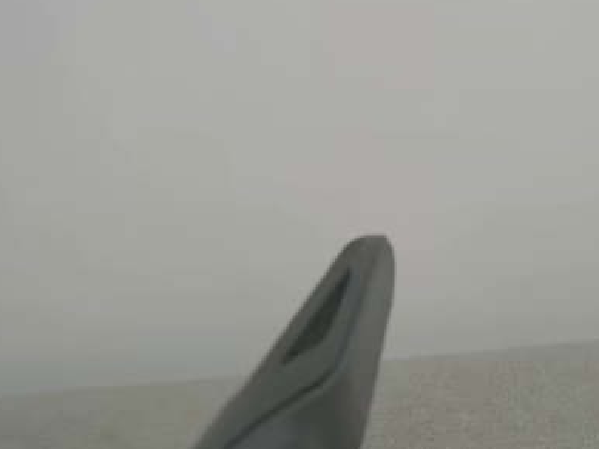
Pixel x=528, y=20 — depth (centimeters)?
about 55.4 cm

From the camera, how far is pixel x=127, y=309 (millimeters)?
about 754 mm

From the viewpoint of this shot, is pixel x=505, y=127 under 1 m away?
yes

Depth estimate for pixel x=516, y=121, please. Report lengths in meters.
about 0.591 m

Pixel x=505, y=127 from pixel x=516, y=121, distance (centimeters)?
about 1.0 cm

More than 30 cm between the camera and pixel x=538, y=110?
yes

